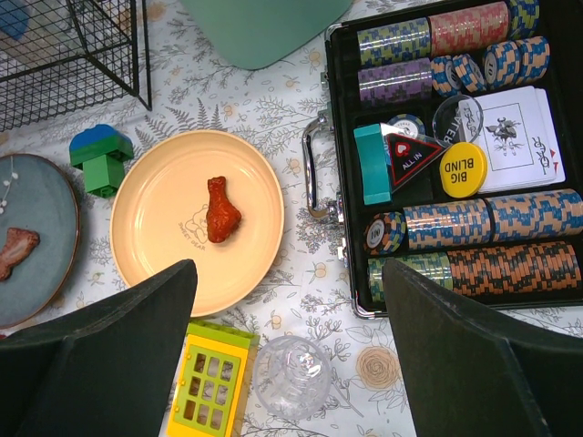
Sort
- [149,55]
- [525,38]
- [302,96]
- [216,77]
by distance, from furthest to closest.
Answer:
[149,55] > [216,77] > [302,96] > [525,38]

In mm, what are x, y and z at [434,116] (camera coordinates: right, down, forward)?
(138, -102, 345)

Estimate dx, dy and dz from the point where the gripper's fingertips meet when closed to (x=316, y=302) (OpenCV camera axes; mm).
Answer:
(26, 61, 209)

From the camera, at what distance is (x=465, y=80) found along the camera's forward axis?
32.6cm

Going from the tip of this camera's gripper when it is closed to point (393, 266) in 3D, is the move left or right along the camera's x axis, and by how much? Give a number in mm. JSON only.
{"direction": "right", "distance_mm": 40}

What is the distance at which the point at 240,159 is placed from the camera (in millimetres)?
393

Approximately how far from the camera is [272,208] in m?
0.373

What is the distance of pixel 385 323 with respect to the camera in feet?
1.117

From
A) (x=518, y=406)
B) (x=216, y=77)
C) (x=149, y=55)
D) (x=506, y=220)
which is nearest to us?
(x=518, y=406)

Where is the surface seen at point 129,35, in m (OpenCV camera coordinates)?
(-0.213, -0.247, 0.465)

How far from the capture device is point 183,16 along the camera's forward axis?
459 mm

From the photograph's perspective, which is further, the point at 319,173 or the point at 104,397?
the point at 319,173

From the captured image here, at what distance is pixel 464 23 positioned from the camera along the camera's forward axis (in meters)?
0.328

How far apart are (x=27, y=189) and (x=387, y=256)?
0.445 meters

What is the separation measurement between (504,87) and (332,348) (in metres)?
0.293

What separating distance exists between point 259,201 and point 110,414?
30.8 cm

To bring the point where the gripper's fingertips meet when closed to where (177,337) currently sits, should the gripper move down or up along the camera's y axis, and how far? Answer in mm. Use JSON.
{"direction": "down", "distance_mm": 21}

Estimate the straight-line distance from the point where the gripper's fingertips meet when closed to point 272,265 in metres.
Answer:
0.228

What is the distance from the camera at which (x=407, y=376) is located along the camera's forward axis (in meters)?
0.118

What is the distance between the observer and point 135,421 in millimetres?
93

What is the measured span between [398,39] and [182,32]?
0.277m

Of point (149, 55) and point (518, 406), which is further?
point (149, 55)

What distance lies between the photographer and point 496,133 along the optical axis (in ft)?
1.052

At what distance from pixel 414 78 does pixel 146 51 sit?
13.45 inches

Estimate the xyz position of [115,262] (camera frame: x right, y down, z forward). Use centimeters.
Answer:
(-18.9, 4.3, 38.2)

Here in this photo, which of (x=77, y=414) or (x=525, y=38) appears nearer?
(x=77, y=414)

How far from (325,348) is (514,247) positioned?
0.190 metres
